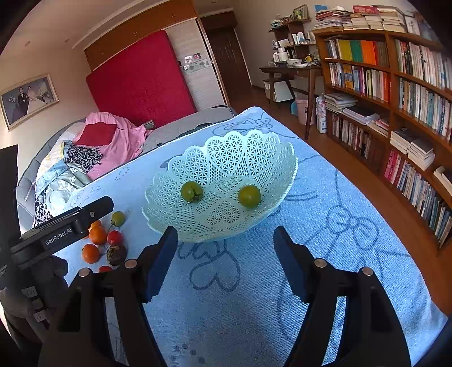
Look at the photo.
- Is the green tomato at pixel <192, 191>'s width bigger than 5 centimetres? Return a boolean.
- False
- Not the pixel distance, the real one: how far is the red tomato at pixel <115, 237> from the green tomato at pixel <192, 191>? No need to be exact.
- 16 centimetres
